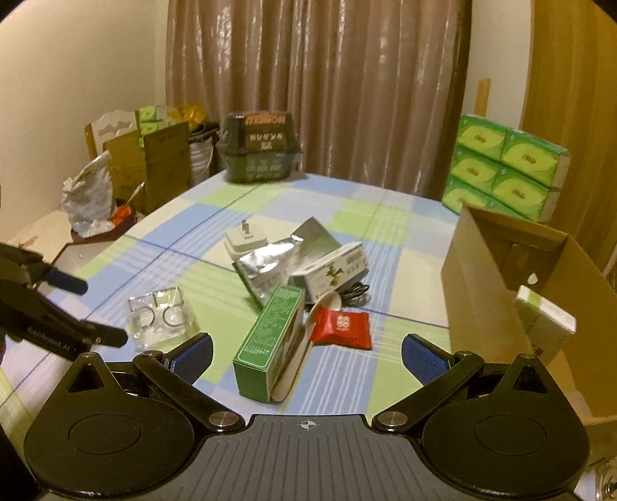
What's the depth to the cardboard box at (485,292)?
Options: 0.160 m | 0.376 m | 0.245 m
0.245 m

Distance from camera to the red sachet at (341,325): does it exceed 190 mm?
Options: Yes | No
Yes

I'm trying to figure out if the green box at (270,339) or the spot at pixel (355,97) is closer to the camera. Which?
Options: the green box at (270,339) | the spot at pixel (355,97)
the green box at (270,339)

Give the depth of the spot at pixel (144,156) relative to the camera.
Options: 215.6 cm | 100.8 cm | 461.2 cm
100.8 cm

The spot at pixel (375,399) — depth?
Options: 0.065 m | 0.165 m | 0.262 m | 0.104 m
0.262 m

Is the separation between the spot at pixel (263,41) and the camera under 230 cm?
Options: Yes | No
Yes

